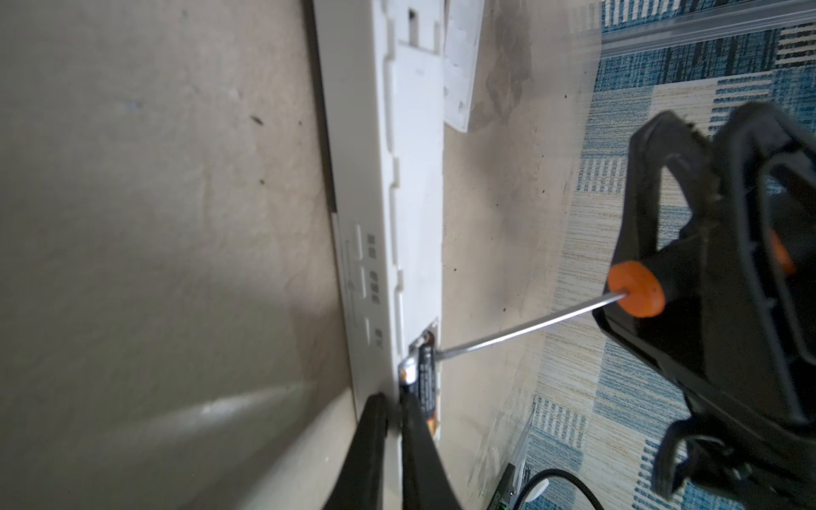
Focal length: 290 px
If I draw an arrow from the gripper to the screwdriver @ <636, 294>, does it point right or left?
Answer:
right
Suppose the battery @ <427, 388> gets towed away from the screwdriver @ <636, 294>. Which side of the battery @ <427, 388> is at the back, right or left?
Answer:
right
